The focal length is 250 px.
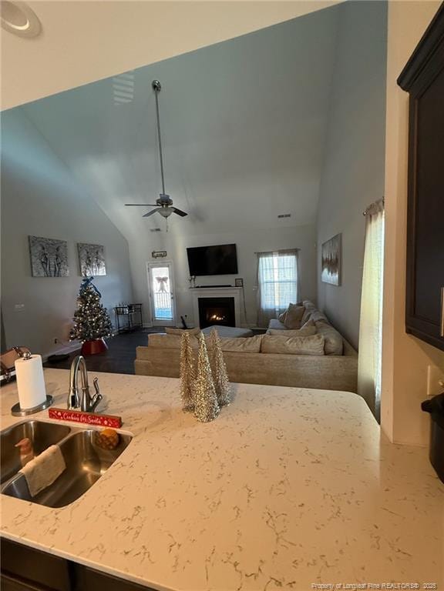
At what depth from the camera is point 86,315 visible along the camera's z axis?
15.4ft

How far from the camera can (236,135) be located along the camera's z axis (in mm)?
4047

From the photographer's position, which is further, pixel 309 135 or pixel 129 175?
pixel 129 175

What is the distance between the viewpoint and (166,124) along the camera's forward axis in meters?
3.98

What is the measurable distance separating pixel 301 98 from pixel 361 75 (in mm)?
1546

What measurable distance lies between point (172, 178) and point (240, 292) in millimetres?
3041

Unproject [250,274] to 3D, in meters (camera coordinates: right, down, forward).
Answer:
(0.71, -0.54, 6.31)

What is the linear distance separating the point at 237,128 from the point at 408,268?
13.3ft

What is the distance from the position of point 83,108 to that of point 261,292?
477 cm

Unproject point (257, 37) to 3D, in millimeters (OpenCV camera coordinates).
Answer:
(415, -2992, 2875)

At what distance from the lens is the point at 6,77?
1.29 meters

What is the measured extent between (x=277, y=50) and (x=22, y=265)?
4903 millimetres

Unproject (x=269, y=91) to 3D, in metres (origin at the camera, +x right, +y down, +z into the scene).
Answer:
(0.65, -2.82, 3.42)

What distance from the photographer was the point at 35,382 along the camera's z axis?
4.08ft

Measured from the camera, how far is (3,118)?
3787 millimetres

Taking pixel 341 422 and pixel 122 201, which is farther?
pixel 122 201

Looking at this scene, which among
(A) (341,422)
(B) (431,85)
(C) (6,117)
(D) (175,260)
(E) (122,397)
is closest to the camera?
(B) (431,85)

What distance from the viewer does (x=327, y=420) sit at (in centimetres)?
106

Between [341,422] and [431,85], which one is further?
[341,422]

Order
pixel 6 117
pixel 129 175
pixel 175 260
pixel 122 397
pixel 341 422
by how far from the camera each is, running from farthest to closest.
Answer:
pixel 175 260 → pixel 129 175 → pixel 6 117 → pixel 122 397 → pixel 341 422

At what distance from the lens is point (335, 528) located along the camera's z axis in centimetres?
63

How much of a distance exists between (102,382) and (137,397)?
0.38 metres

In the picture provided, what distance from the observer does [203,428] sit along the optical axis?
105 centimetres
